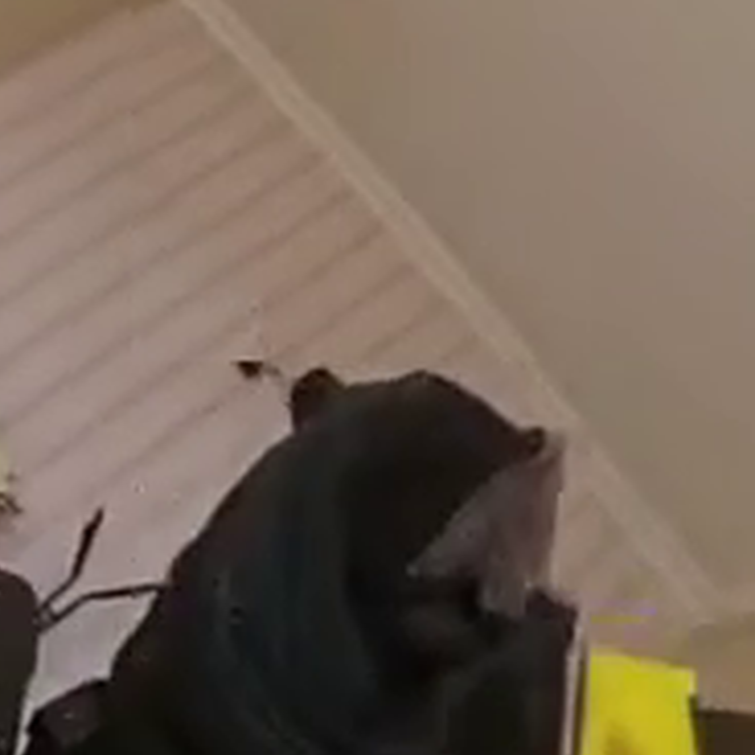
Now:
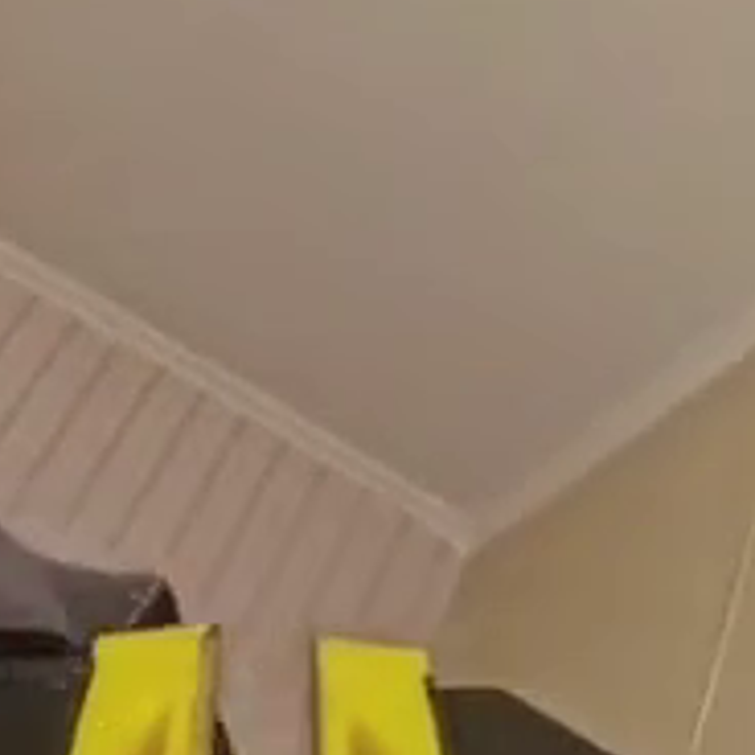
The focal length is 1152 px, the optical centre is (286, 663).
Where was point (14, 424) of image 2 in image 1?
[325, 335]
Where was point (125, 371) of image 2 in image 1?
[441, 333]
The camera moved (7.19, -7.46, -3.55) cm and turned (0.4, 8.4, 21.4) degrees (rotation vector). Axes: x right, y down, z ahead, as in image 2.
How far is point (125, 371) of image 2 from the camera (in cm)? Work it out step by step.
Same point in image 1: (441, 333)
Lens distortion: too large to triangulate
Depth by eye ≈ 285.1 cm
